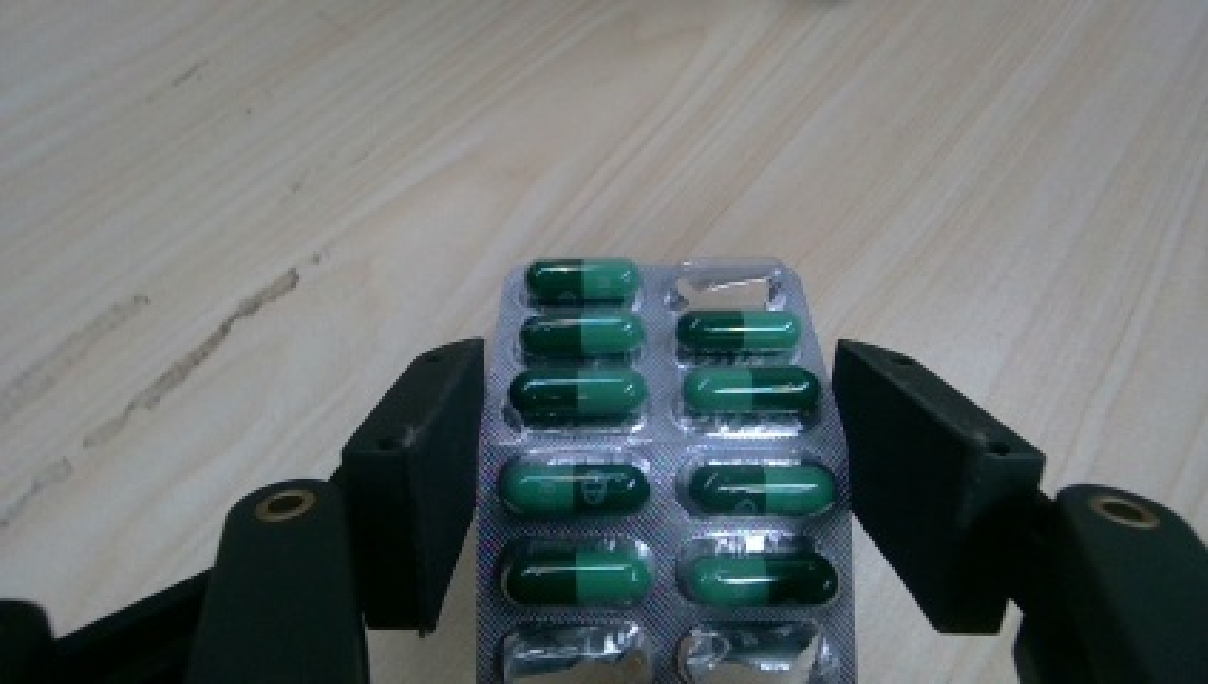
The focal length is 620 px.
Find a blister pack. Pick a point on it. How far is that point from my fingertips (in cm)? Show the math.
Where the fingertips would meet: pixel (656, 383), depth ~ 11.4 cm
Blister pack: pixel (665, 491), depth ~ 8.2 cm
Forward = object depth - fingertip depth = 8.2 - 11.4 = -3.2 cm
Right of the fingertips ~ -0.1 cm
Down from the fingertips ~ 1.2 cm
Straight-line distance = sqrt(forward**2 + right**2 + down**2) = sqrt((-3.2)**2 + (-0.1)**2 + 1.2**2) = 3.4 cm
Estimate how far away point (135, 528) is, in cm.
13.6
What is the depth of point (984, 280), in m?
0.170
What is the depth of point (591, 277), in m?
0.096
